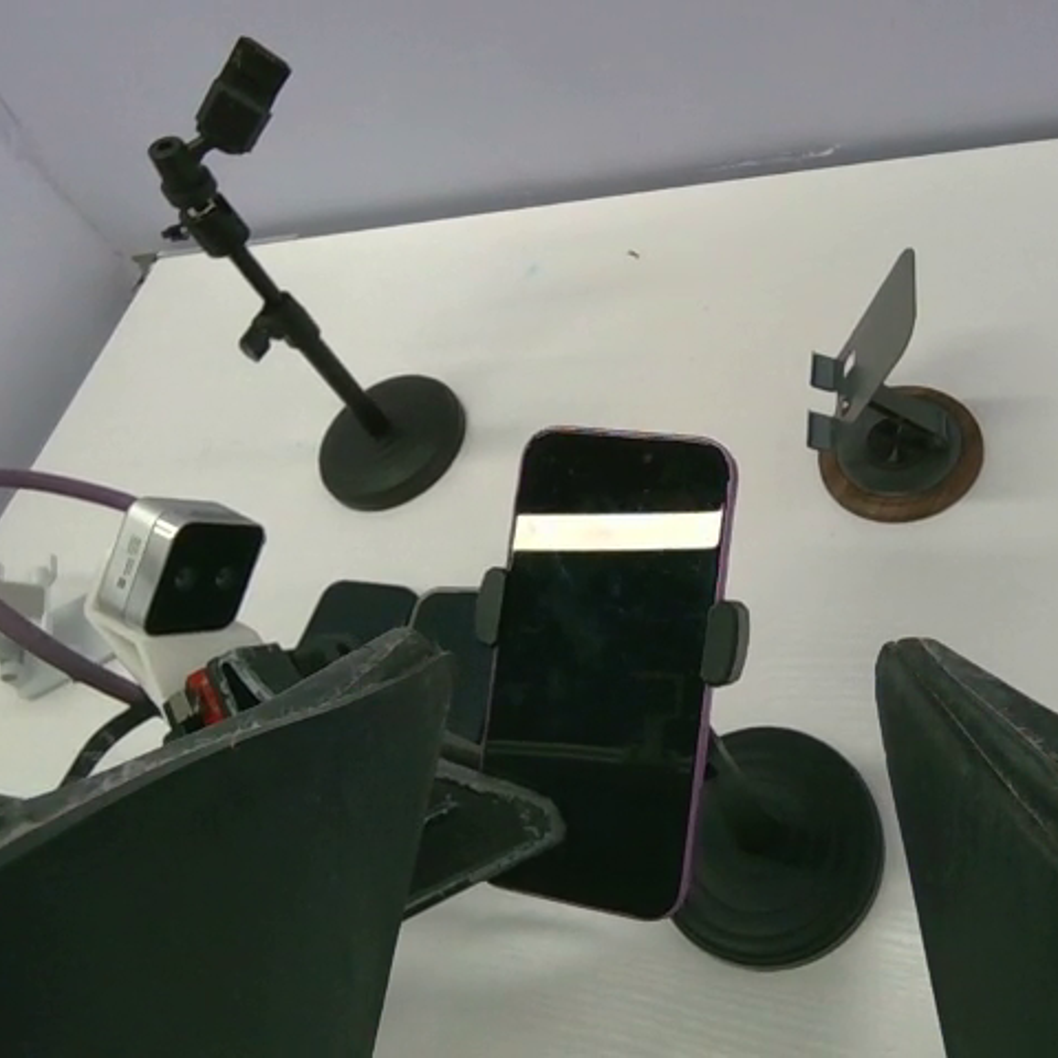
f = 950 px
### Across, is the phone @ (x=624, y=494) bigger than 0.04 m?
Yep.

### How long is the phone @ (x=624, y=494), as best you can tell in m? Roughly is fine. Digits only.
0.15

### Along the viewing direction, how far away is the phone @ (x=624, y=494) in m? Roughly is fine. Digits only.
0.30

